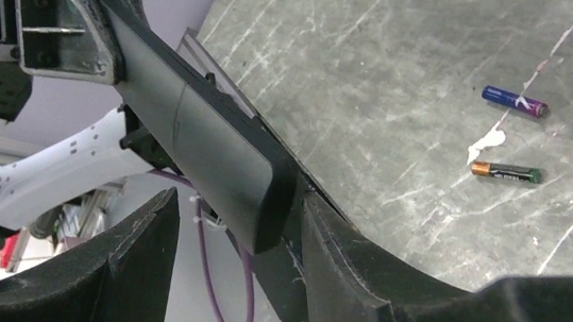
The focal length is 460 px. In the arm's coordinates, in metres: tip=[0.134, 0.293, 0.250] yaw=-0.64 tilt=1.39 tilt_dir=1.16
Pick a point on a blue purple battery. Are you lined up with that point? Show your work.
Blue purple battery: pixel (500, 96)
Going straight down, the gripper lands at: (238, 200)
Error right in the picture: about -0.002 m
Error up in the picture: about 0.117 m
Picture right, in the arm's axes = (cos(yaw), sin(yaw)) = (cos(-0.64), sin(-0.64)) = (0.802, -0.597)
Picture up, in the arm's axes = (-sin(yaw), cos(yaw)) = (0.597, 0.802)
Move = error right * picture right + error up * picture up = -0.002 * (0.802, -0.597) + 0.117 * (0.597, 0.802) = (0.068, 0.095) m
Goal = tip + move = (0.134, 0.293) + (0.068, 0.095) = (0.202, 0.388) m
Length of the move = sqrt(0.068^2 + 0.095^2) = 0.117 m
Lined up (within 0.02 m)? 0.117 >= 0.02, so no
